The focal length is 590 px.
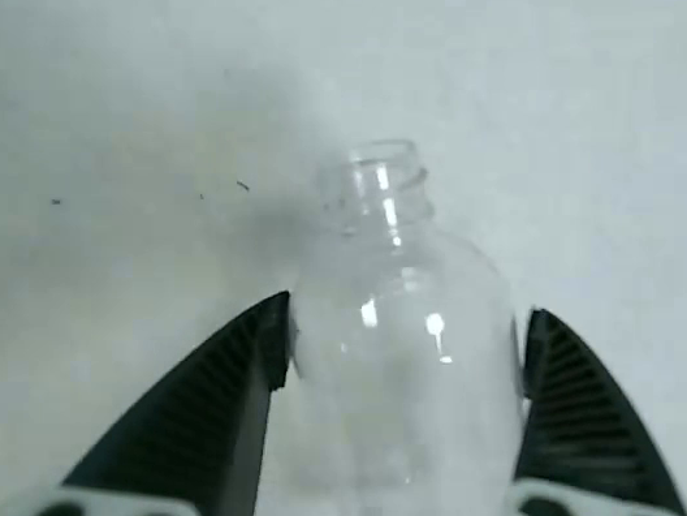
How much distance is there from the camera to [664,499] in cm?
7.9

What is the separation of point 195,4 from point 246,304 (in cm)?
7.0

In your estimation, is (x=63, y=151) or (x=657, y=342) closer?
(x=63, y=151)

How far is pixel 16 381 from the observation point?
0.474 ft

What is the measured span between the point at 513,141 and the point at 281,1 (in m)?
0.064

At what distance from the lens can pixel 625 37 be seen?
0.465 ft

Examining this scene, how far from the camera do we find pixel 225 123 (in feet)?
0.435

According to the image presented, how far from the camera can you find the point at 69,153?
12.9cm

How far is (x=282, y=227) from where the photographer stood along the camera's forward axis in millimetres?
142

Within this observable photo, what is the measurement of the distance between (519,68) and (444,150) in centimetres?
2.6

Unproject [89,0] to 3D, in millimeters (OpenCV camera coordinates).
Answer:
(-53, -53, 121)

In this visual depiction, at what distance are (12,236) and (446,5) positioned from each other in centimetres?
11.1

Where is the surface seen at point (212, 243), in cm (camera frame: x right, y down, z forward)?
(-3.1, -0.4, 14.1)

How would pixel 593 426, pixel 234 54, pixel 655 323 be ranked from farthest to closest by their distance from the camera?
pixel 655 323 → pixel 234 54 → pixel 593 426

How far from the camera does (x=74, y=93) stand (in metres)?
0.126

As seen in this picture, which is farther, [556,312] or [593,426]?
[556,312]

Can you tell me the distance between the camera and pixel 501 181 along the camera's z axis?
14.8cm
